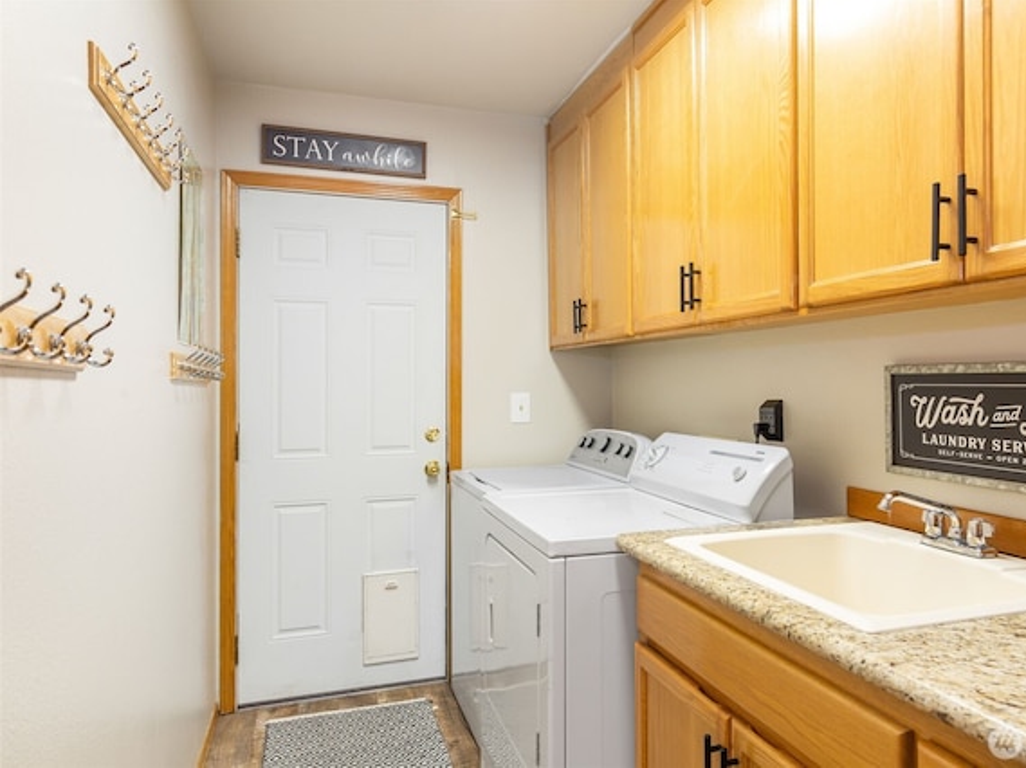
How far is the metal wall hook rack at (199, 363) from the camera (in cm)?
209.2
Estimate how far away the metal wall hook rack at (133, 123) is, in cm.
144.2
